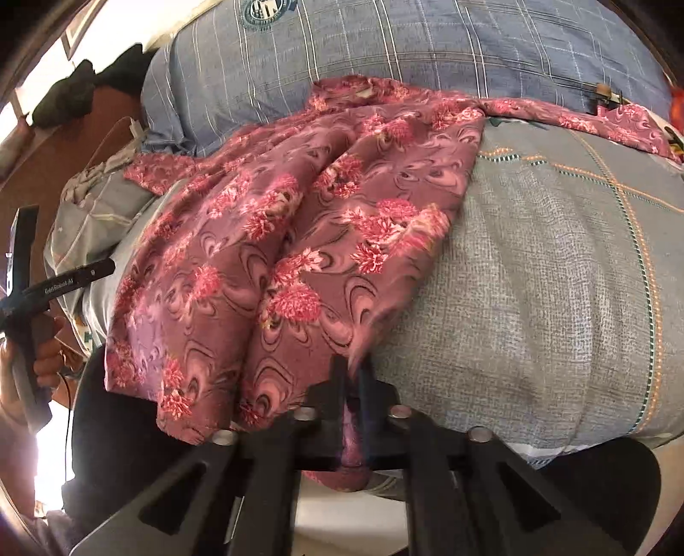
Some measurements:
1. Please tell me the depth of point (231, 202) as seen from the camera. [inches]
7.3 in
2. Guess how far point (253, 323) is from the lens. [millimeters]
132 mm
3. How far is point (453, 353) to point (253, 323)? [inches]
3.9 in
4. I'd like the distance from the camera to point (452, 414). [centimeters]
9.8 cm
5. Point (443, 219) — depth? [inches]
5.1 in
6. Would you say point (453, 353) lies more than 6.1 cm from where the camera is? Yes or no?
yes
